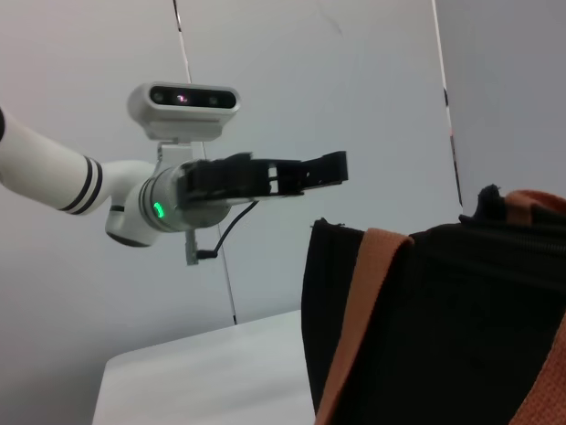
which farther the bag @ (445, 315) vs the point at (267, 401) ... point at (267, 401)
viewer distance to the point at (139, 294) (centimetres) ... 84.7
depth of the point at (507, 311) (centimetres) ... 22.3
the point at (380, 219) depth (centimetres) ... 93.1
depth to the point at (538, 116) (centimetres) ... 81.3
